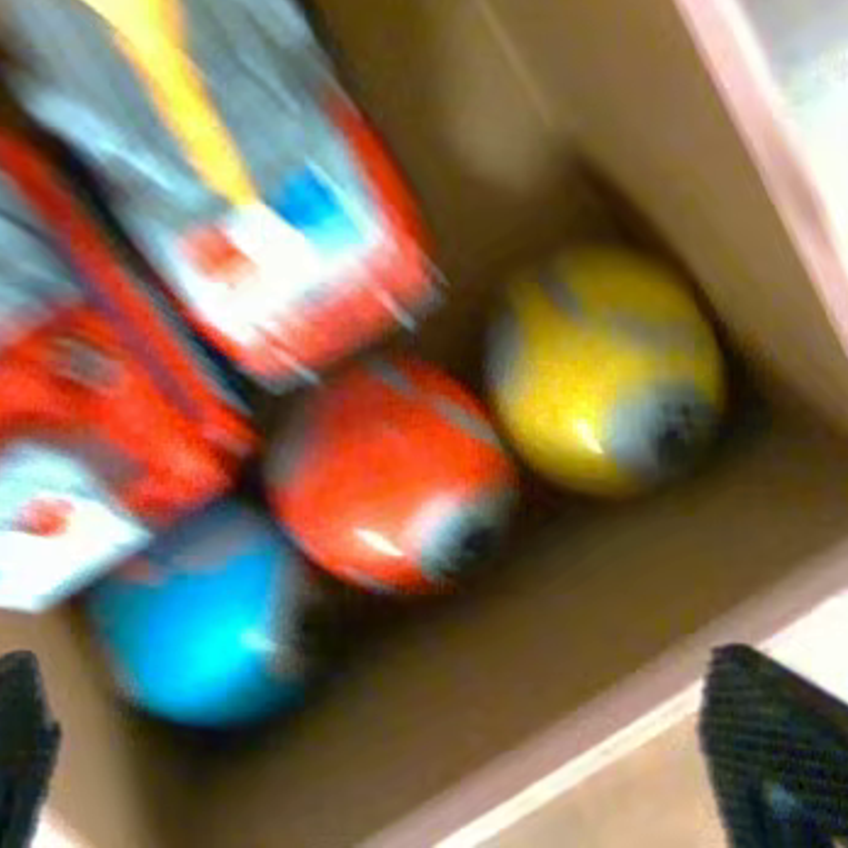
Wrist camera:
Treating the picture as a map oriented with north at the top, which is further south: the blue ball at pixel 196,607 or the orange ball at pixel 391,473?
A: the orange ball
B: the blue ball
B
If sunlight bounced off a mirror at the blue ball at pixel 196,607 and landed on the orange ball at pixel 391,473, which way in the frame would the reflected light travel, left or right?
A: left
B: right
B
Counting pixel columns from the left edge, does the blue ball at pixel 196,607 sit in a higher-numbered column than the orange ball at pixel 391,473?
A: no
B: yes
A
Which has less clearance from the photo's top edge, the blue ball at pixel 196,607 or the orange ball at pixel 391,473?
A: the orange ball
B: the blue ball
A
